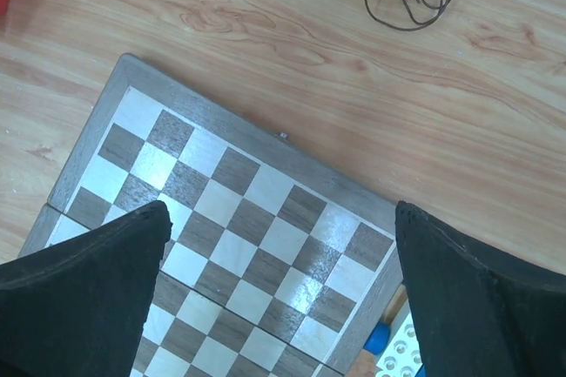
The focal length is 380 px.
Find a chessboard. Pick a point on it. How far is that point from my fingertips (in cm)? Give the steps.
Where the fingertips would meet: pixel (278, 211), depth ≈ 14.9 cm
Chessboard: pixel (279, 277), depth ≈ 30.6 cm
Forward = object depth - fingertip depth = 30.6 - 14.9 = 15.7 cm
Right of the fingertips ≈ -0.5 cm
Down from the fingertips ≈ 7.3 cm
Distance = √(forward² + right² + down²) = √(15.7² + (-0.5)² + 7.3²) = 17.3 cm
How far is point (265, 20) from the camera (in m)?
0.32
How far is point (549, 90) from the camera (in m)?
0.31
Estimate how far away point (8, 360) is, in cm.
6.8
